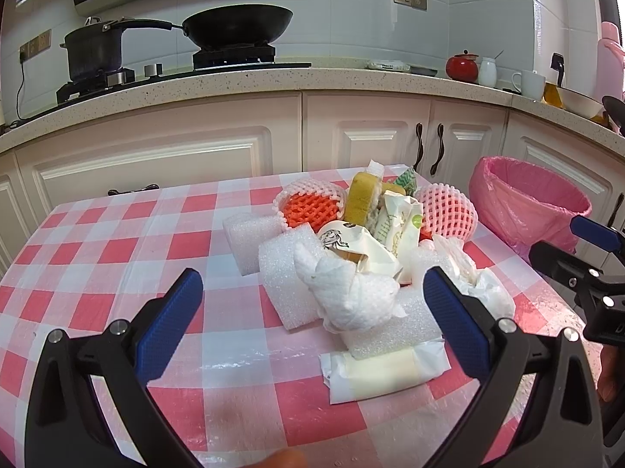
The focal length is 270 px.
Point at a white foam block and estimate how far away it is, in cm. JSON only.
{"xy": [293, 303], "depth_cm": 18.5}
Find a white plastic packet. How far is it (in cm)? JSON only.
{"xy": [349, 378], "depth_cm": 14.9}
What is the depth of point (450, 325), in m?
0.083
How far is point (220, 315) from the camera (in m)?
0.221
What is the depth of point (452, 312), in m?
0.083
